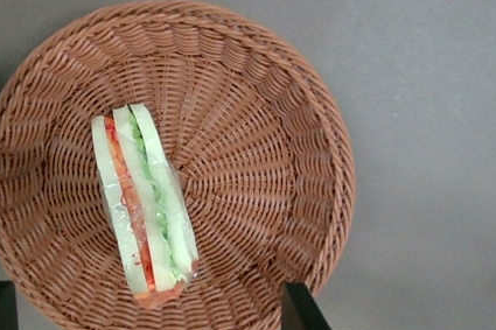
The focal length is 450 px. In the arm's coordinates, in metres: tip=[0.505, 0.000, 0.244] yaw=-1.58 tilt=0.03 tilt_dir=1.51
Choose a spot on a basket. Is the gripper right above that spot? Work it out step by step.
Basket: at (277, 82)
Going straight down, the gripper lands at: (176, 179)
Offset right in the image ≈ 0.077 m
Offset up in the image ≈ 0.069 m
Image right, in the arm's axes = (cos(yaw), sin(yaw)) = (cos(-1.58), sin(-1.58)) = (-0.009, -1.000)
Image up, in the arm's axes = (-sin(yaw), cos(yaw)) = (1.000, -0.009)
Move = offset right × image right + offset up × image up = 0.077 × (-0.009, -1.000) + 0.069 × (1.000, -0.009) = (0.068, -0.078) m
New position = tip + move = (0.505, 0.000) + (0.068, -0.078) = (0.573, -0.078) m
Length of the move = √(0.068² + (-0.078)²) = 0.103 m
Lined up (within 0.02 m)? 0.103 ≥ 0.02, so no
